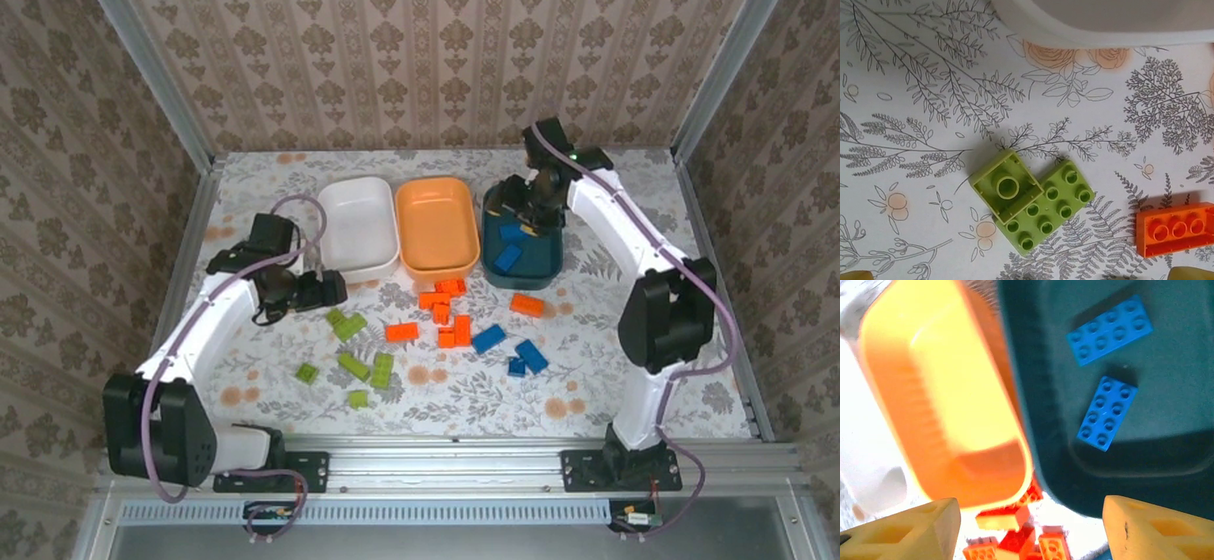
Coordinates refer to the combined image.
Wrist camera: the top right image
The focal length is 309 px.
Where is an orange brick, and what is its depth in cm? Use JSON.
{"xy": [1176, 229], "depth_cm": 23.1}
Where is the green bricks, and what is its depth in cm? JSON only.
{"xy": [1034, 204], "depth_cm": 19.1}
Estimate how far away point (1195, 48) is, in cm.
21.9
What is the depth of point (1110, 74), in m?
0.206
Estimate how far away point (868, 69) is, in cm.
17.0
